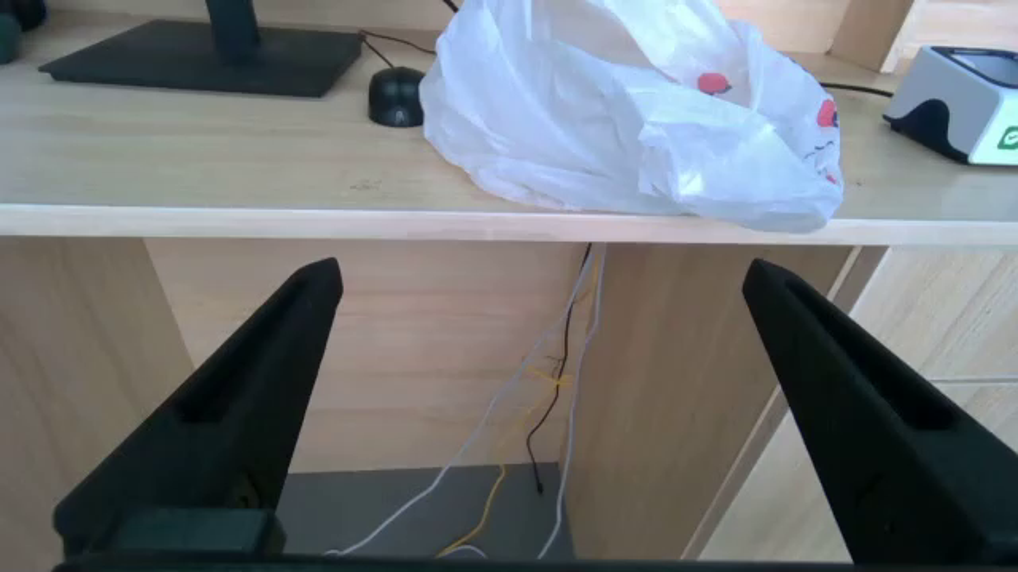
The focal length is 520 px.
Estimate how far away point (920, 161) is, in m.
0.409
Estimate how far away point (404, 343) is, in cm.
90.2
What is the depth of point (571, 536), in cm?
102.9
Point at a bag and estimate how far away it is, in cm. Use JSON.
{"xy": [637, 112], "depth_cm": 21.6}
